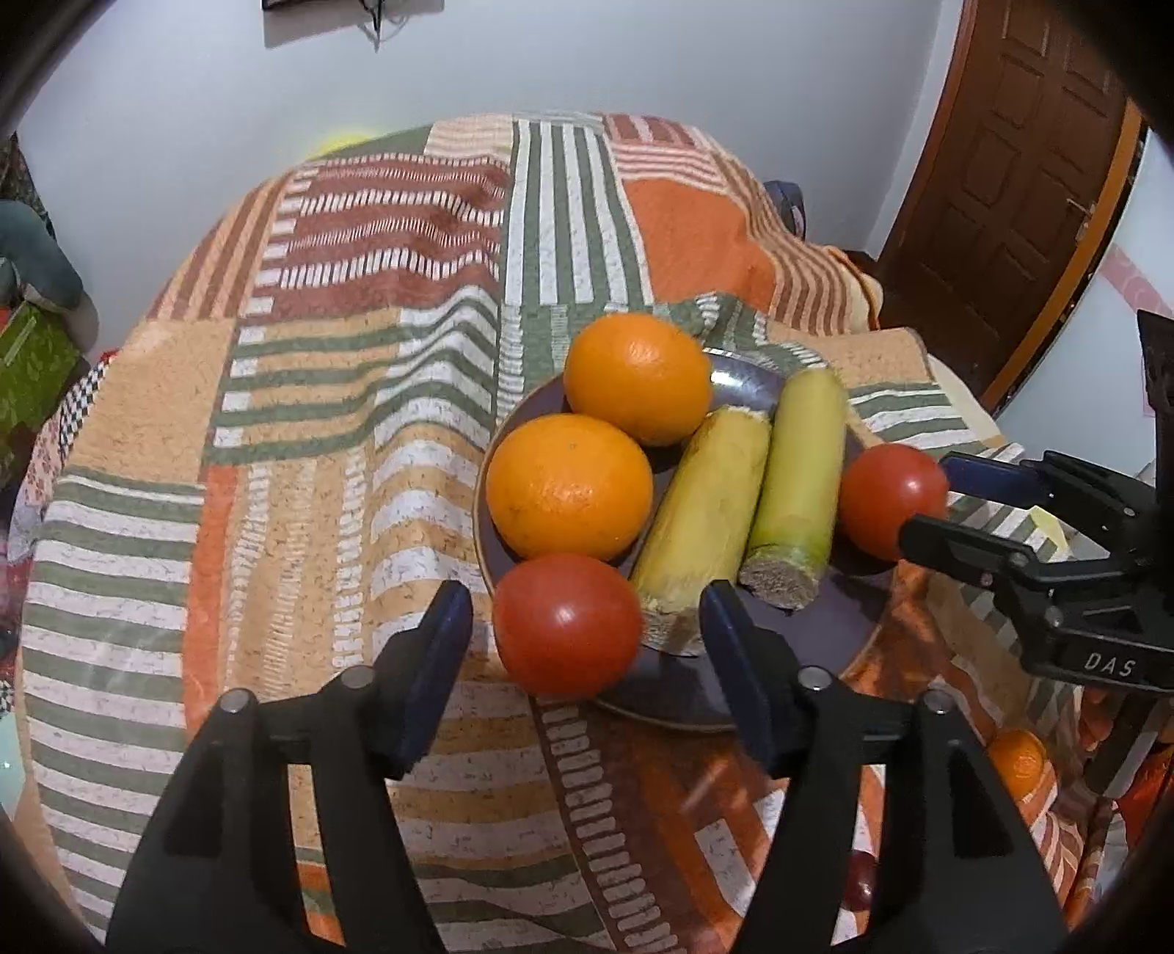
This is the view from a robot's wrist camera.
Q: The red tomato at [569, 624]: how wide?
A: around 5cm
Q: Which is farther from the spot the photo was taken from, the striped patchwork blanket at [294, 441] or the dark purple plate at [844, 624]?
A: the striped patchwork blanket
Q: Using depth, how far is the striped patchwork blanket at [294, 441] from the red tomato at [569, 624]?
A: around 19cm
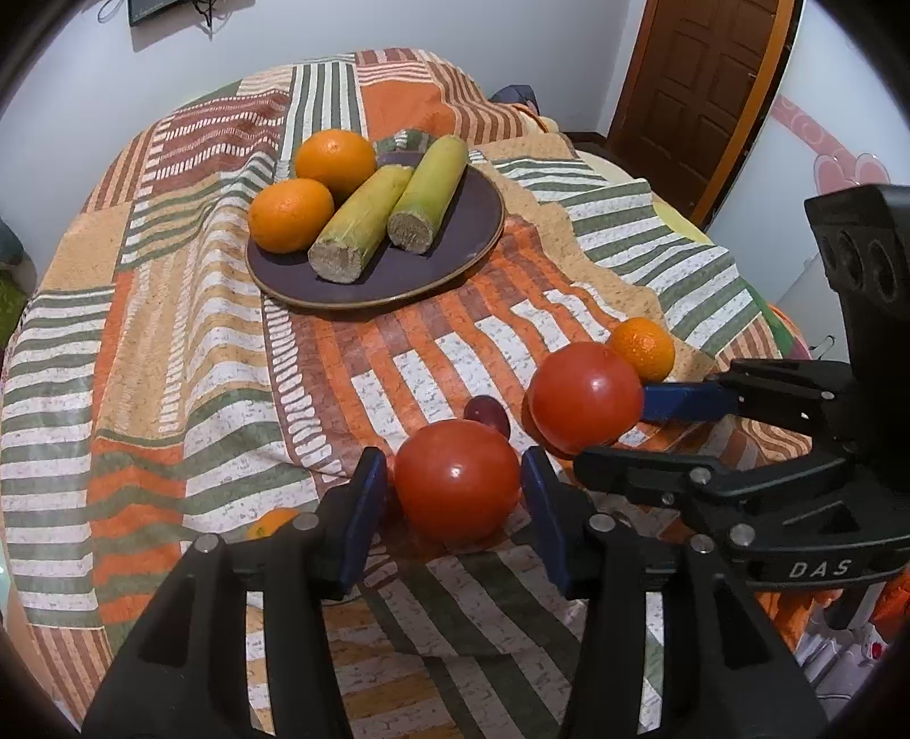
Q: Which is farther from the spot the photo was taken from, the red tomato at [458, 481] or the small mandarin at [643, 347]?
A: the small mandarin
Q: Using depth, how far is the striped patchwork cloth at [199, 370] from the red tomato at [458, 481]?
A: around 15cm
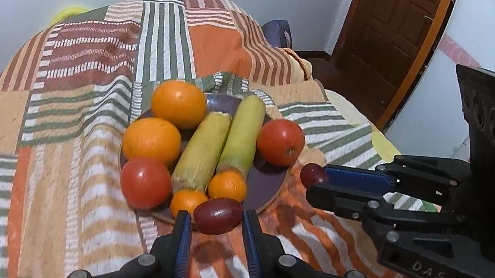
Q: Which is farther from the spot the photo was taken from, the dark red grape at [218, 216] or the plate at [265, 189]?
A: the plate
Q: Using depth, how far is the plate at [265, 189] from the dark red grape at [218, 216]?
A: around 12cm
